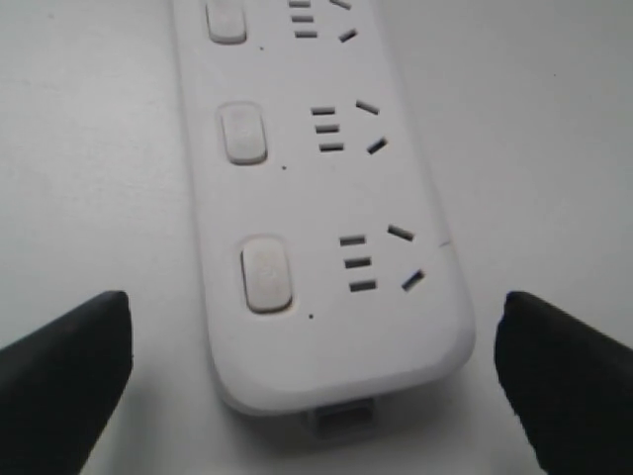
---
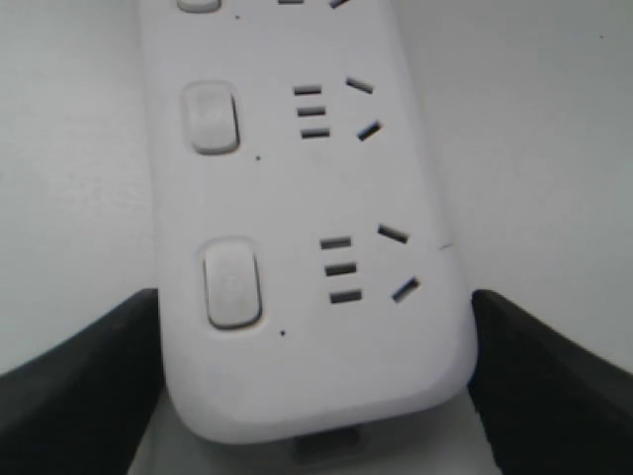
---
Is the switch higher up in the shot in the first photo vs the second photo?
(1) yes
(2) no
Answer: 2
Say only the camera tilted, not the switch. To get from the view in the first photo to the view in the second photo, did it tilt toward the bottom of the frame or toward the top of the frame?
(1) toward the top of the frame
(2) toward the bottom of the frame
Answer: 2
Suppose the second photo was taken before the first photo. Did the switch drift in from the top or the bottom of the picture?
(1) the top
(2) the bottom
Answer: 1
